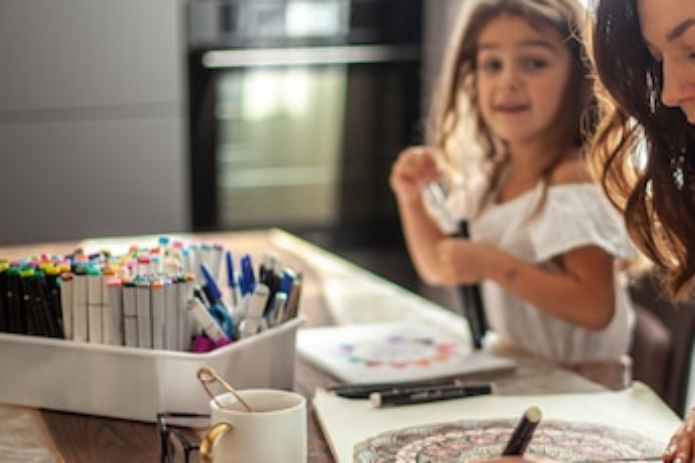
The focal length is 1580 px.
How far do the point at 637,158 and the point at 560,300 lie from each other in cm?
35

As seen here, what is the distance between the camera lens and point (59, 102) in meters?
4.00

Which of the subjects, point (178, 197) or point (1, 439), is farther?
point (178, 197)

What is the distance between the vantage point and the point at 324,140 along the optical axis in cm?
434

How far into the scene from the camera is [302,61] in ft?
13.8

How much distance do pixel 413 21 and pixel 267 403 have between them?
3.03 meters

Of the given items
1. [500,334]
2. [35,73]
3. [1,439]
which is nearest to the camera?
[1,439]

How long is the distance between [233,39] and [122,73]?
1.01 ft

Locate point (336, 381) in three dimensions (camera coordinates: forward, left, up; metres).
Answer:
(1.87, 0.01, -0.18)

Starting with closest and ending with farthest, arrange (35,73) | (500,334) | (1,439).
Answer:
(1,439) → (500,334) → (35,73)

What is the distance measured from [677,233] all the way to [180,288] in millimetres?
544

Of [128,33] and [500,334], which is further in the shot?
[128,33]

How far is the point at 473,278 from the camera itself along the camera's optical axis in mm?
2162

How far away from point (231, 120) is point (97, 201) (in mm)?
412

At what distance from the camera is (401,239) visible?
4434 mm

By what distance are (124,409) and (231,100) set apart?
2523 mm

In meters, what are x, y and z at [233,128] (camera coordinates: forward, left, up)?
(4.20, 0.30, 0.27)

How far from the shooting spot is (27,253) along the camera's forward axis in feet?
8.74

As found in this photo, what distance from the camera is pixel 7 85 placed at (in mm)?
3946

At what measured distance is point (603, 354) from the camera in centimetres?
245

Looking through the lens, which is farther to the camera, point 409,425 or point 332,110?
point 332,110

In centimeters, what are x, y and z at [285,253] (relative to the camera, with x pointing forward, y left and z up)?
(269, 10, -4)

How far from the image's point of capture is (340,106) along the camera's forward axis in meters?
4.32
